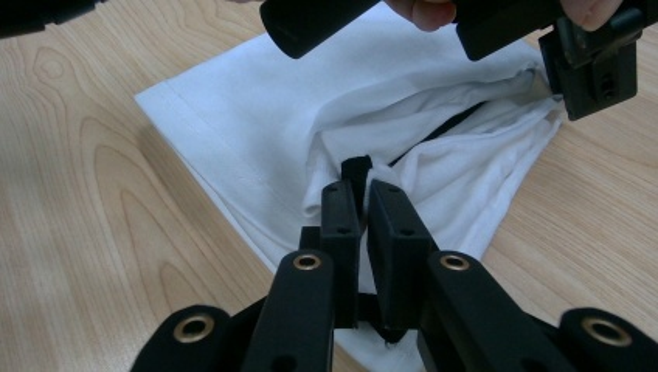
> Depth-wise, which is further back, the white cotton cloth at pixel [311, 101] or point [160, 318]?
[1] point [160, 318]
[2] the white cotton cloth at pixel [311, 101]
2
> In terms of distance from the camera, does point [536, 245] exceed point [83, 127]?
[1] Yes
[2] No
2
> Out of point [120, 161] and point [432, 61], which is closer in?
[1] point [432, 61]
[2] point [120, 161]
2
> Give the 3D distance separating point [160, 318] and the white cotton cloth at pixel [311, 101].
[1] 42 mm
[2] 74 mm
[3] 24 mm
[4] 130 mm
4
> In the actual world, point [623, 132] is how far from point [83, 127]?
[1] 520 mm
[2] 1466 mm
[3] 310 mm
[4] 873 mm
3
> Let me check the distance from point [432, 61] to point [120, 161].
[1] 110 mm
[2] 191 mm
2
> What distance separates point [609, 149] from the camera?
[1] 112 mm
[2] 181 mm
2
